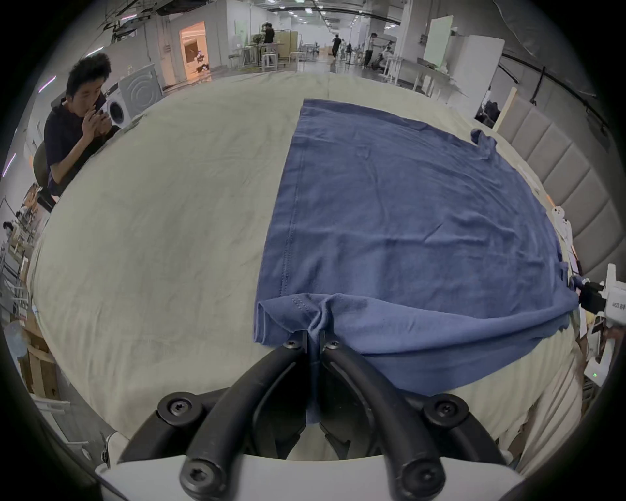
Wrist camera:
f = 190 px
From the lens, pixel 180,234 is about 134 millimeters away.
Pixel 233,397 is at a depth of 48 millimeters.
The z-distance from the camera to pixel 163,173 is 176 millimeters.
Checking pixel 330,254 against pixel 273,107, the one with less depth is pixel 330,254.
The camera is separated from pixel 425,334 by 114 millimeters.
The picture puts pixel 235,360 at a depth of 96 millimeters.
